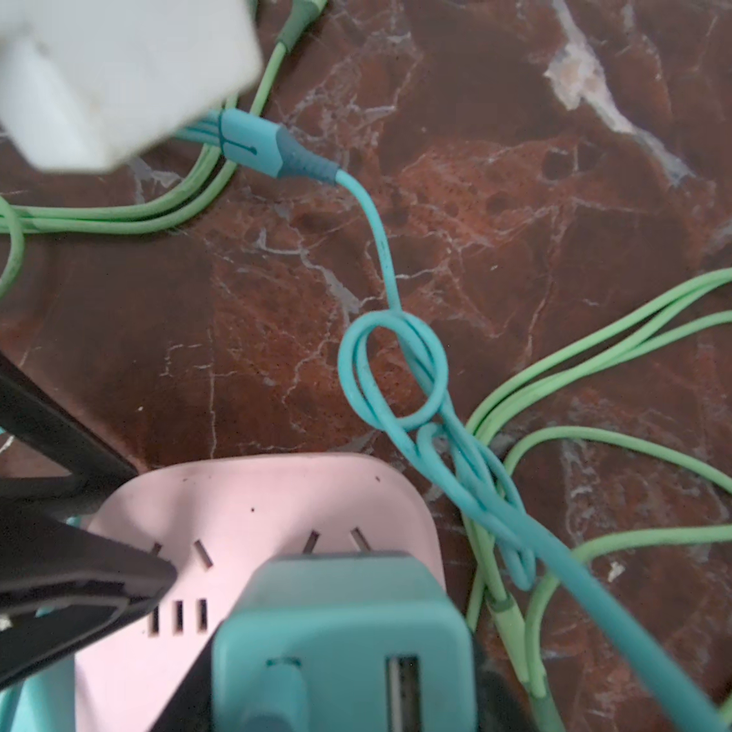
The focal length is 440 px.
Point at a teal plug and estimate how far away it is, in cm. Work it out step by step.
Pixel: (337, 643)
Opposite edges: (211, 662), (474, 662)
Apparent size = 474 − 211 = 263 px
Actual size ≈ 4.0 cm
Distance from the camera = focal length × actual size ÷ apparent size = 440 × 4.0 ÷ 263 = 6.7 cm
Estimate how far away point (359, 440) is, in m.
0.149
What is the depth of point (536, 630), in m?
0.130
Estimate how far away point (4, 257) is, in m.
0.157
